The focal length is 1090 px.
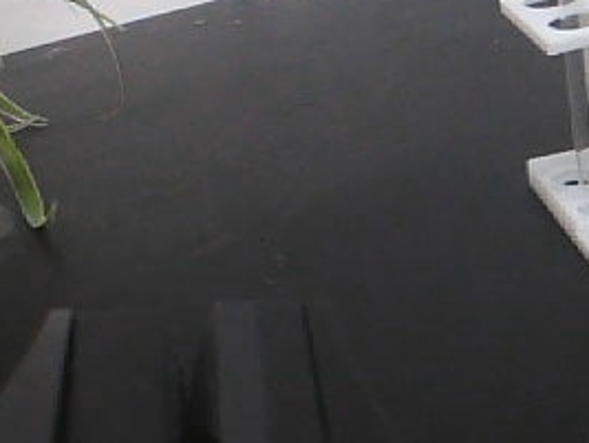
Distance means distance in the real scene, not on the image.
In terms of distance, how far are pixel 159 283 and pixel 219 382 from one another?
42.5cm

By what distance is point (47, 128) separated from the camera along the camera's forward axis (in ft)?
2.431

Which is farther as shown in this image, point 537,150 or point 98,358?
point 537,150

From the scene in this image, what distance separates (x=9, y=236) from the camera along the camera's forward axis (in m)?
0.596

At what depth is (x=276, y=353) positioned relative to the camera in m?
0.103

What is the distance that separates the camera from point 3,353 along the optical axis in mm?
489

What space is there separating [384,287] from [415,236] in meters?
0.043

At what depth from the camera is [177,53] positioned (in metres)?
0.831

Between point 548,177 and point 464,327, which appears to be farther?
point 548,177

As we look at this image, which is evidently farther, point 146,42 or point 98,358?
point 146,42

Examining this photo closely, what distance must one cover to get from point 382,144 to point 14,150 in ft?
0.711

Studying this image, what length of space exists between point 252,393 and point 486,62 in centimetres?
61.0

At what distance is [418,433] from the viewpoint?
1.293ft

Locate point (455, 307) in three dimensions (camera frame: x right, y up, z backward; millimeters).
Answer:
(65, -34, -457)

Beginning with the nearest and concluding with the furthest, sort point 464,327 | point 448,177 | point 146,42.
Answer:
point 464,327 → point 448,177 → point 146,42

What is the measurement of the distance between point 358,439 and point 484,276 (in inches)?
15.18

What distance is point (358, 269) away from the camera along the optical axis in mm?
496

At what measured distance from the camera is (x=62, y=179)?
25.70 inches

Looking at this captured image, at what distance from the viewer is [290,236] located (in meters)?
0.535

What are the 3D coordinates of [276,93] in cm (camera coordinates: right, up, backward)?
(-1.1, 8.3, -70.9)

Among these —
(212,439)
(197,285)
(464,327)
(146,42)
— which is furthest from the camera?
(146,42)

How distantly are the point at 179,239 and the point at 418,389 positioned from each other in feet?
0.594

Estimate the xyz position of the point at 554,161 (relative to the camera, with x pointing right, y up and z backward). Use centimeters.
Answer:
(12.4, 2.9, -53.8)
